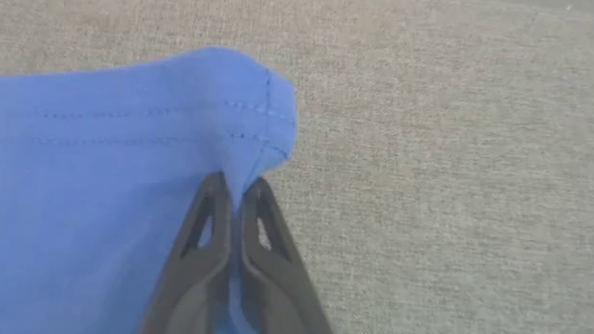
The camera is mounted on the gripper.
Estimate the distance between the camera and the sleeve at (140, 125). 5 inches
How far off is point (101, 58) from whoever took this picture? 6 inches
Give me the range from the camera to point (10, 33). 6 inches
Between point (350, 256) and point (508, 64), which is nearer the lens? point (350, 256)
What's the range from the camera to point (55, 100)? 5 inches
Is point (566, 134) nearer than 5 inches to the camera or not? no
